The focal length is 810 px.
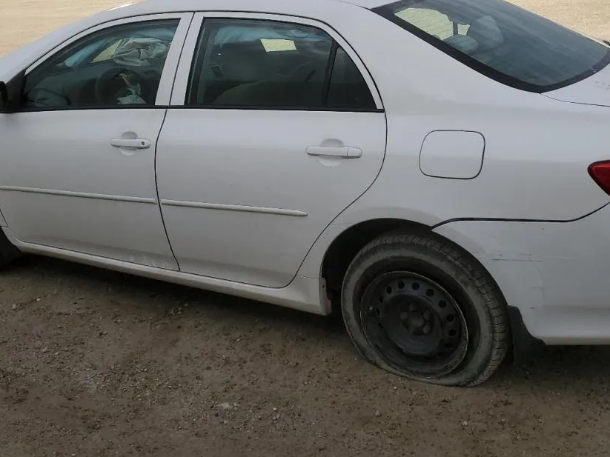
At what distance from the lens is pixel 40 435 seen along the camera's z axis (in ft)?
10.9

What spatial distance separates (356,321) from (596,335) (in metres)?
0.98

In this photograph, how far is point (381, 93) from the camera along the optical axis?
3.16 m

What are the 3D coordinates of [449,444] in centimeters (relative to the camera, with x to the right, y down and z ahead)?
(53, 79, 302)

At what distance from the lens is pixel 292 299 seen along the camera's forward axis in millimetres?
3617

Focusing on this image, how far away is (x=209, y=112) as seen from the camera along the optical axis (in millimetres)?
3620

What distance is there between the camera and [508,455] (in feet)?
9.65

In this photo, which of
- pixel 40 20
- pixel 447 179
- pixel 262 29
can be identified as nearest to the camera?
pixel 447 179

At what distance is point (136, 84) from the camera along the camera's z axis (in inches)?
154

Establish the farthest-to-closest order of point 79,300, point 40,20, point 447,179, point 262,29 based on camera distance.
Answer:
point 40,20, point 79,300, point 262,29, point 447,179

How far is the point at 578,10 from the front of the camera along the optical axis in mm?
15155

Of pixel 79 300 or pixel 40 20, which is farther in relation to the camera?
pixel 40 20

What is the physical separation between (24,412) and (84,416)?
0.28 metres

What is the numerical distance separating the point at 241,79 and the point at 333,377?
4.52 feet

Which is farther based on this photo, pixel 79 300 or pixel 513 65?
pixel 79 300

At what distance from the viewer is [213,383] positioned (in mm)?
3607

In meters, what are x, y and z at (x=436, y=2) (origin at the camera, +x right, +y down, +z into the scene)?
(0.60, -1.04, 3.67)

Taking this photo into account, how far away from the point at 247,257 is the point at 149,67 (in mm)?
1072

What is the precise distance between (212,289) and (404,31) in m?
1.53

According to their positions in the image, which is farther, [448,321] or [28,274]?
[28,274]

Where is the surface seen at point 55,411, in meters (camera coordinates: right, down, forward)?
(-1.06, 0.78, 3.49)

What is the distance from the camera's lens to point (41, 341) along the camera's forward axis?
414 centimetres

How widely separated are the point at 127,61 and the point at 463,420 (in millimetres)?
2347
